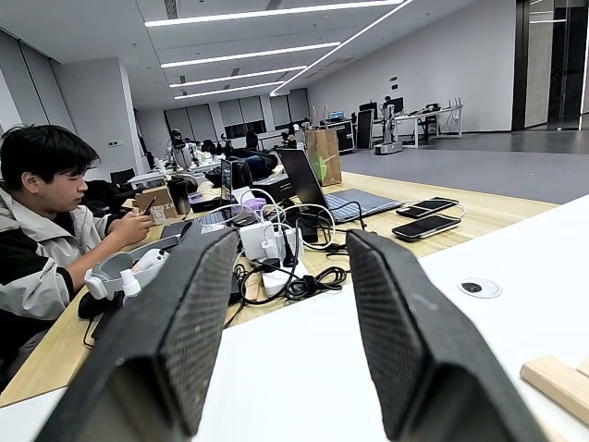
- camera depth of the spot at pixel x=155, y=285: 6.3 cm
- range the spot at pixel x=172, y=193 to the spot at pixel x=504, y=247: 130.1 cm
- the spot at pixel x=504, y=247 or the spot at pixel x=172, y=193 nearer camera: The spot at pixel x=504, y=247
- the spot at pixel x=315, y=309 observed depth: 47.2 cm
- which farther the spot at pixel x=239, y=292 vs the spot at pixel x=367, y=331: The spot at pixel x=239, y=292
